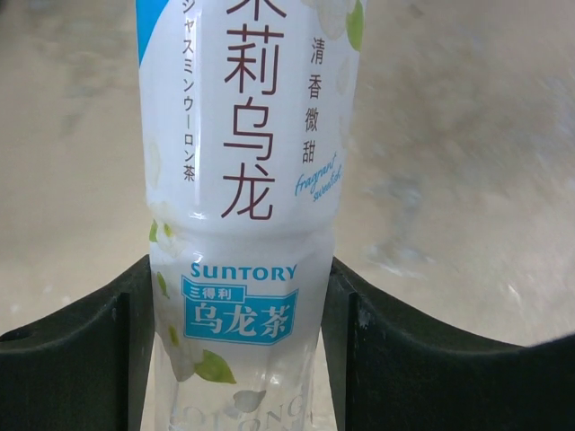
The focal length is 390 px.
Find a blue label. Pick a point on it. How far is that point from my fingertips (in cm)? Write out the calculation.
Where the fingertips would meet: pixel (239, 262), depth ~ 15.0 cm
Blue label: pixel (232, 316), depth ~ 10.7 cm
Ahead = object depth - fingertip depth = 10.7 - 15.0 = -4.3 cm
Right of the fingertips ~ -0.2 cm
Down from the fingertips ~ 1.1 cm
Straight-line distance = sqrt(ahead**2 + right**2 + down**2) = sqrt((-4.3)**2 + (-0.2)**2 + 1.1**2) = 4.4 cm
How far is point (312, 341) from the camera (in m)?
0.121
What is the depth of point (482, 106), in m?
0.188
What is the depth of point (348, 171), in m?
0.219
